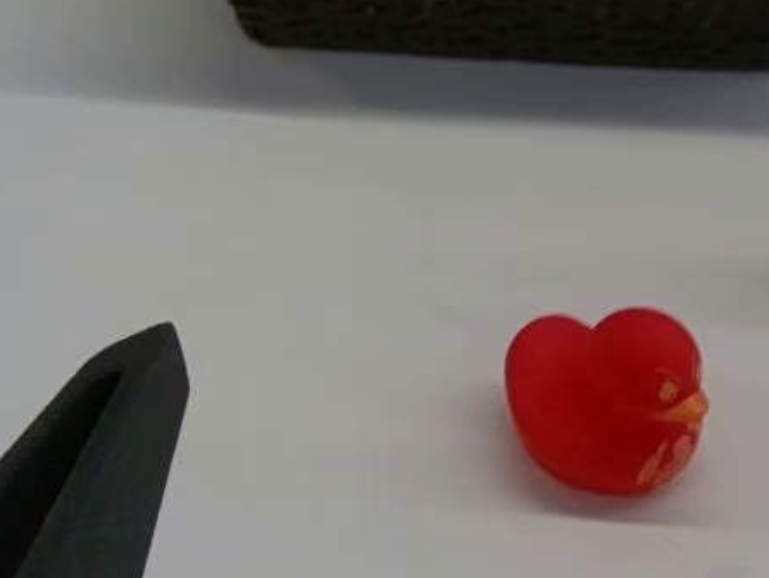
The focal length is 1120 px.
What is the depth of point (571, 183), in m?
0.37
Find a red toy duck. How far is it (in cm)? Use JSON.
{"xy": [597, 382], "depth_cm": 24.5}
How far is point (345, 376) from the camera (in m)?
0.29
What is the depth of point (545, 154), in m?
0.38
